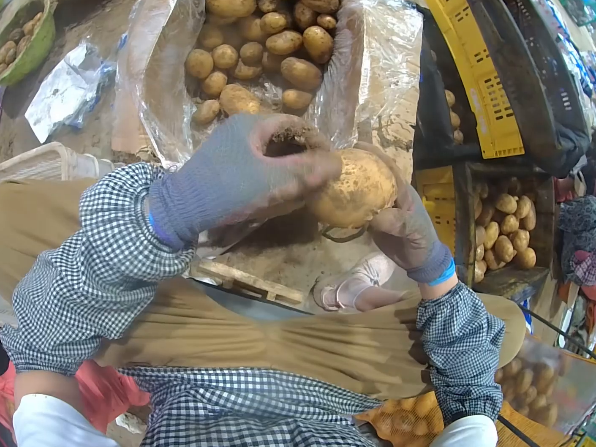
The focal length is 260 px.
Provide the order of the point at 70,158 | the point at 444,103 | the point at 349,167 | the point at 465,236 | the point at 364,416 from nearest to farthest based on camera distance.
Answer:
the point at 349,167
the point at 70,158
the point at 444,103
the point at 465,236
the point at 364,416

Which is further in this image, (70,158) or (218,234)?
(218,234)

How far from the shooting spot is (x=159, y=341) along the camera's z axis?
261mm

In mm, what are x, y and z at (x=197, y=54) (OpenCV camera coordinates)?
(-221, -386, 467)

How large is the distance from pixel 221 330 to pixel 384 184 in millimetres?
277

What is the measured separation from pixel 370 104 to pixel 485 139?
326 mm

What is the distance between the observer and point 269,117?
18.1cm

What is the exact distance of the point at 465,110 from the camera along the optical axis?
1.939 feet

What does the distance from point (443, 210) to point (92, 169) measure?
0.84 metres

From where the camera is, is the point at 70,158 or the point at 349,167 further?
the point at 70,158

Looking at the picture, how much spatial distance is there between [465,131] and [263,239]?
0.66m

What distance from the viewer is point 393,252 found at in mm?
291

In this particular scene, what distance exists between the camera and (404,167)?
434mm

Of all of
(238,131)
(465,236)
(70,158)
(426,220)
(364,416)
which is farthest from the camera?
(364,416)

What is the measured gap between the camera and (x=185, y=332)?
11.41 inches

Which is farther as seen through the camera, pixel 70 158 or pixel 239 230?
pixel 239 230

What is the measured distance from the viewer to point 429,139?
53.2 cm

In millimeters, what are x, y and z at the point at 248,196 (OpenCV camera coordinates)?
(-30, -17, 156)

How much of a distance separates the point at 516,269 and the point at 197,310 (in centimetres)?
111.0

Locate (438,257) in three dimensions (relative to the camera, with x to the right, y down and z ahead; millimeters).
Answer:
(161, 38, 264)

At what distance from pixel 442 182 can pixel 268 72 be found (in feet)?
1.76

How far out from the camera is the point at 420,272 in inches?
10.82

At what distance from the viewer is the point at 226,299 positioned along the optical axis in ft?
1.54
